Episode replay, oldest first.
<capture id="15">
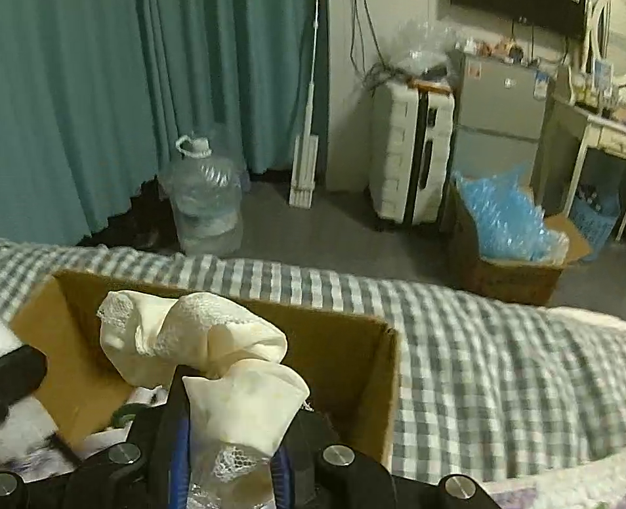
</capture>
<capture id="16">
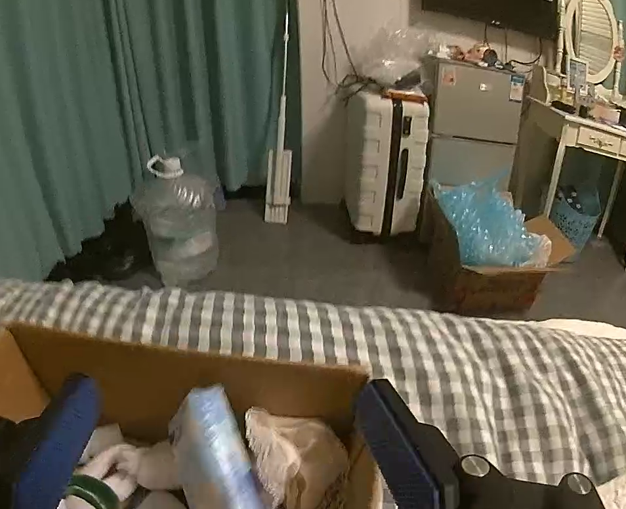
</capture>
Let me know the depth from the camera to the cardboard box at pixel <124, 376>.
~19.3 centimetres.
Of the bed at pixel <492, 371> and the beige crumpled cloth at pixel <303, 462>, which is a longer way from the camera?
The bed.
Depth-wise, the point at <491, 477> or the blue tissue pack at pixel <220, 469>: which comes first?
The point at <491, 477>.
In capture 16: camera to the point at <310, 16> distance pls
~158.3 centimetres.
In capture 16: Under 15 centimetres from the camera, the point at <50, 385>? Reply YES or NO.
NO.
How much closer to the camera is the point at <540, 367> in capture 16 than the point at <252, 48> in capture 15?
140.0 centimetres.
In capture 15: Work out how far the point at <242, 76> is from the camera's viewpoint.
~182.5 centimetres.
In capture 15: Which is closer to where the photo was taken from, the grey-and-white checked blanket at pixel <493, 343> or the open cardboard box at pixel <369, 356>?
The open cardboard box.
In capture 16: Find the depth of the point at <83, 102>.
~142.1 centimetres.
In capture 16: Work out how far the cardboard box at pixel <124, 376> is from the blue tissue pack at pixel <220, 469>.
~7.7 centimetres.
